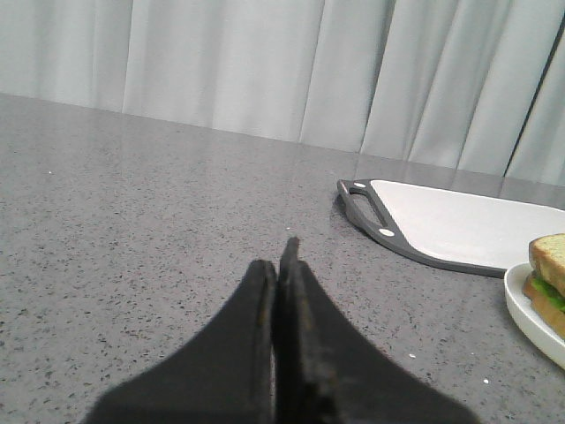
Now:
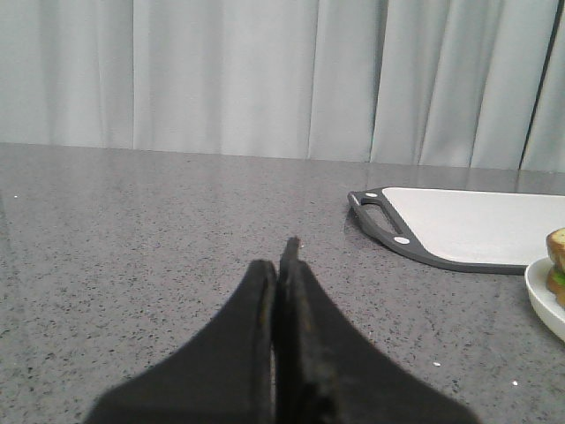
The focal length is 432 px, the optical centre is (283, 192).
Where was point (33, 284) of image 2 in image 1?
[10, 238]
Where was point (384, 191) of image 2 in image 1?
[372, 183]
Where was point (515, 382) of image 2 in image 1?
[486, 381]
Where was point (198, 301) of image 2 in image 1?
[179, 272]
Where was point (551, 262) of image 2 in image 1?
[530, 268]
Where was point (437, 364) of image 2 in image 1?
[412, 356]
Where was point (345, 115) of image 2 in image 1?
[341, 103]
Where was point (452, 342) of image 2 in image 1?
[428, 336]
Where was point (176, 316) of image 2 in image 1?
[156, 285]
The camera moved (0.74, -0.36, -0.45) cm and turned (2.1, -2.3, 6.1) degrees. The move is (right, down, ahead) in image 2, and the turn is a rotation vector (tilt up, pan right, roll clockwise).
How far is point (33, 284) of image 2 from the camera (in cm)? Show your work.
Match in image 1: (10, 238)
Lens distortion: small
Without the rotation = (10, 238) rotated by (-2.1, 2.3, -6.1) degrees = (39, 280)
Disparity in x = 39 − 33 = 6 px, too small to triangulate
Estimated depth ≈ 33.2 cm
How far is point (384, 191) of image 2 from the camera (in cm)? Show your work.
Match in image 1: (372, 183)
Lens distortion: small
Without the rotation = (372, 183) rotated by (-2.1, 2.3, -6.1) degrees = (390, 188)
Disparity in x = 390 − 384 = 6 px, too small to triangulate
Estimated depth ≈ 60.3 cm
